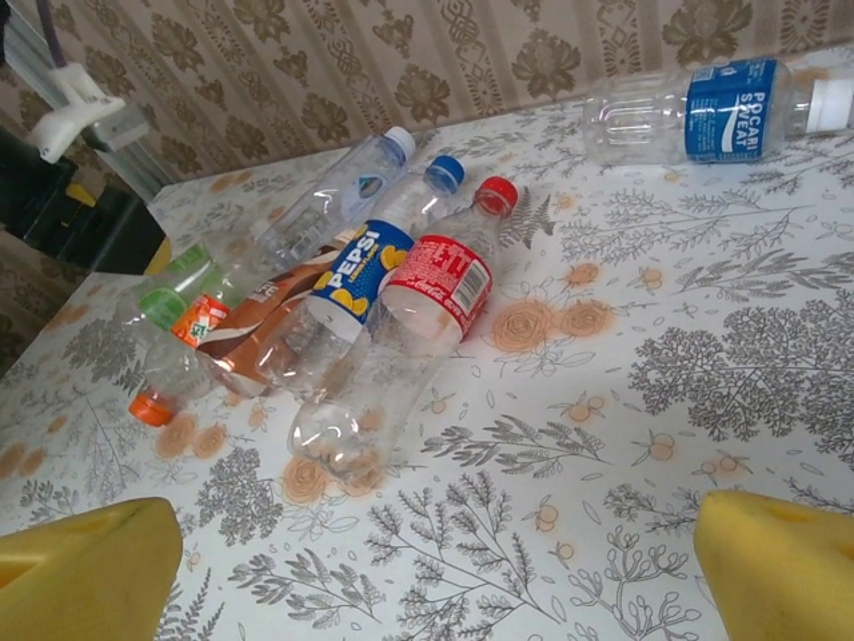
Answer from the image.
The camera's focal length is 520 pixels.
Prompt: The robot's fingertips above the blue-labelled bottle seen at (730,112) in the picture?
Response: No.

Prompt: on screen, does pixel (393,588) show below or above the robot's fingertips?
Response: In the image, pixel (393,588) is below the robot's fingertips.

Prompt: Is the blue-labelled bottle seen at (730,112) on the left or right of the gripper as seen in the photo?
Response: Should be right.

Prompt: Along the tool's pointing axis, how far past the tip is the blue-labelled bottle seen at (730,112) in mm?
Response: 281 mm from the fingertips.

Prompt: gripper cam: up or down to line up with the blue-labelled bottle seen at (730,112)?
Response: Up, as the camera sees it.

